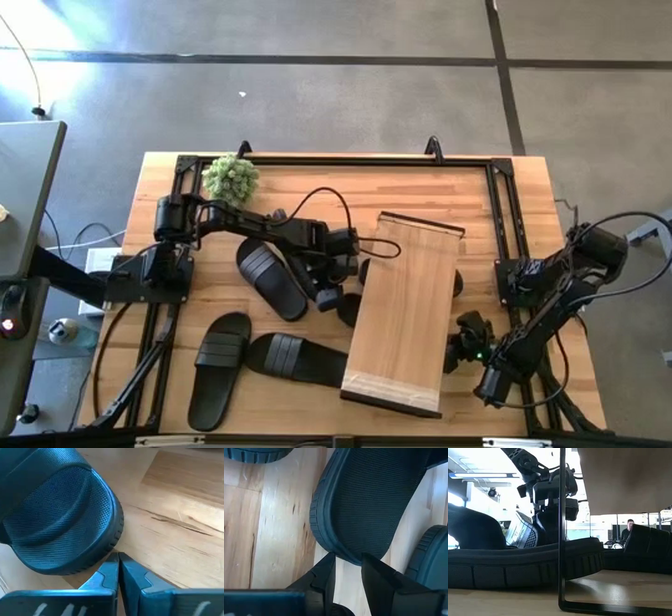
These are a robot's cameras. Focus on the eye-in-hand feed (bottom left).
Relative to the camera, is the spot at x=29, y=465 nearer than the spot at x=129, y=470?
yes
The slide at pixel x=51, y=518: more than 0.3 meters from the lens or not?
no
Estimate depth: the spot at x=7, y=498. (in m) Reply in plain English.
Somewhere near 0.088 meters.
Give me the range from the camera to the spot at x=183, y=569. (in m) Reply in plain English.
It's 0.097 meters away.
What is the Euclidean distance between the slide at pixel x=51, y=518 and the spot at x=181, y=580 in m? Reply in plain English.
I'd say 0.097 meters.
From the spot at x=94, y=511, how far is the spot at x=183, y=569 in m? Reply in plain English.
About 0.069 meters.
